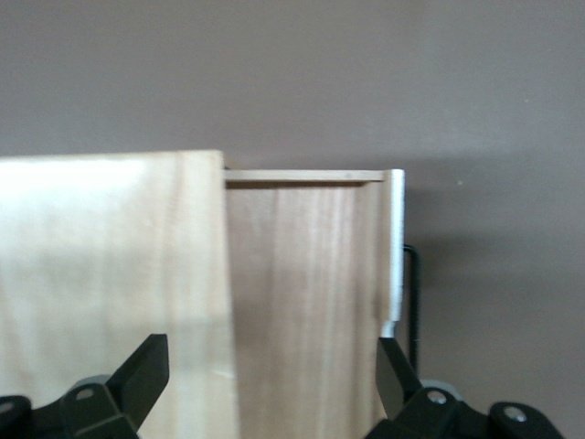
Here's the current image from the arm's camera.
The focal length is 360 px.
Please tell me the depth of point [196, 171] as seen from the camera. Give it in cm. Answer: It's about 28.6 centimeters away.
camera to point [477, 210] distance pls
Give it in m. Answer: 0.515 meters, roughly.
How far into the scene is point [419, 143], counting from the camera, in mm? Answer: That's 505 millimeters.
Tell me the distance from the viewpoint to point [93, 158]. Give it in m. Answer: Maybe 0.282 meters.
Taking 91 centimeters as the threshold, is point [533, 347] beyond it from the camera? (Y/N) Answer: N
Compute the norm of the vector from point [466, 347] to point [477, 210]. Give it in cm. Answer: Straight line: 20.6 centimeters.
